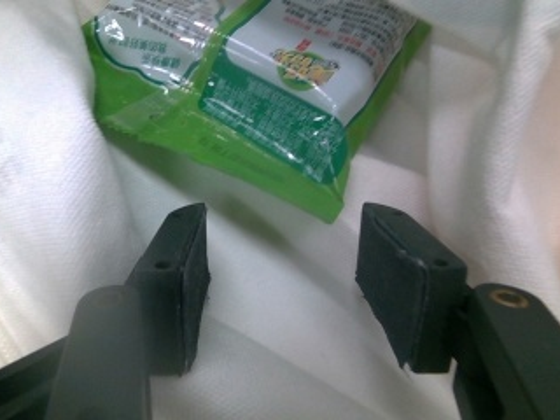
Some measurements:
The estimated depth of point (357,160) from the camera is 12.8 centimetres.
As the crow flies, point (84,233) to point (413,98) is 11.4 centimetres.
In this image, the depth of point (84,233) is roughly 8.2 centimetres.
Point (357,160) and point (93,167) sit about 8.1 centimetres from each other.
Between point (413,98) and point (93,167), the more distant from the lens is point (413,98).
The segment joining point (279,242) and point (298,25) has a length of 6.9 centimetres.
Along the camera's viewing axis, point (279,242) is 11.7 centimetres out.
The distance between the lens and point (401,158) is 12.9 centimetres.
